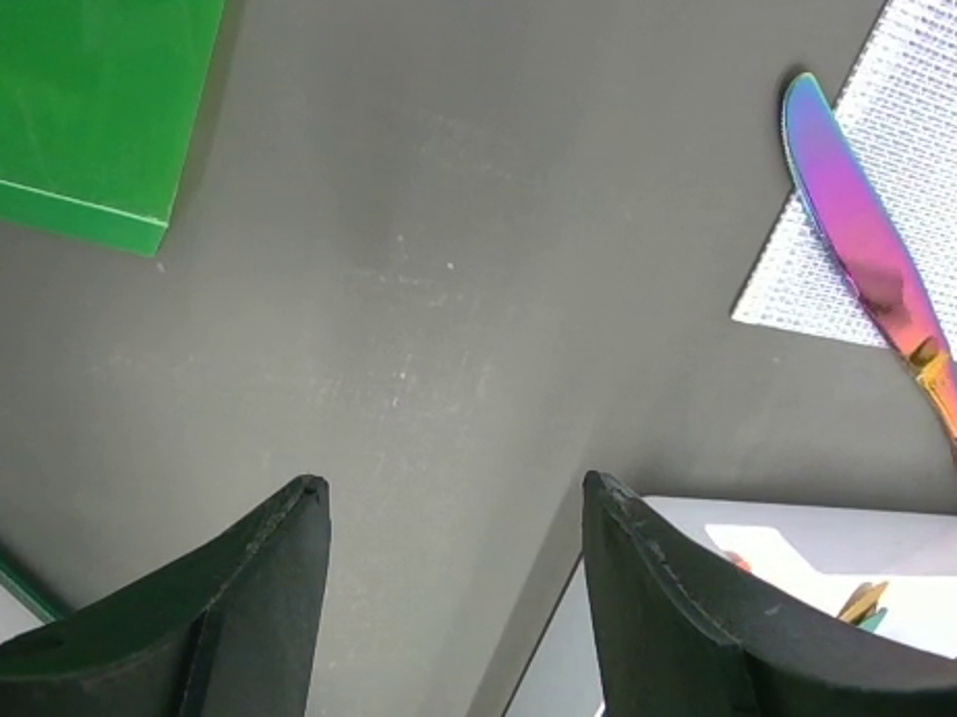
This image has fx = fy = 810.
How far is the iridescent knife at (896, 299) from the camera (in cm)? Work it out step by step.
Real size ≈ 1.9 cm
Edge pixels: (866, 316), (923, 285)
Size in the image = √((923 - 866)² + (316 - 285)²) = 65 px
Depth = focal length · real size / size in the image = 810 · 1.9 / 65 = 23.7 cm
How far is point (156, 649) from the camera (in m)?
0.07
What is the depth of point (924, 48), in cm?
19.9
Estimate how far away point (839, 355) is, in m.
0.25
